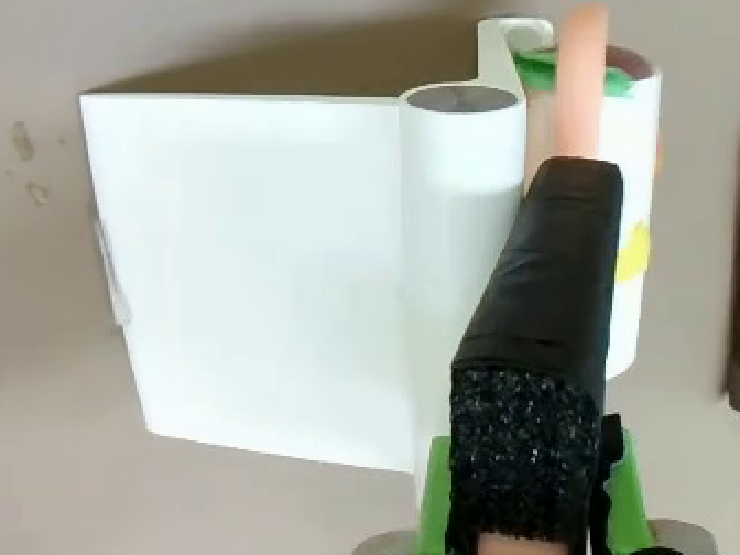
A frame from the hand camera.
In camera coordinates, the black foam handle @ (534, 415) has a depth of 9.9 cm.
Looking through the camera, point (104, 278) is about 21.5 cm away.
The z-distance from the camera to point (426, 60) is 24.2 cm.
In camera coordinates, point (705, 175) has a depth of 34.0 cm.
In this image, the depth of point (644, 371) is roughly 36.9 cm.
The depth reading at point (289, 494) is 28.0 cm.
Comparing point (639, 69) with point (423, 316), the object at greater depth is point (639, 69).
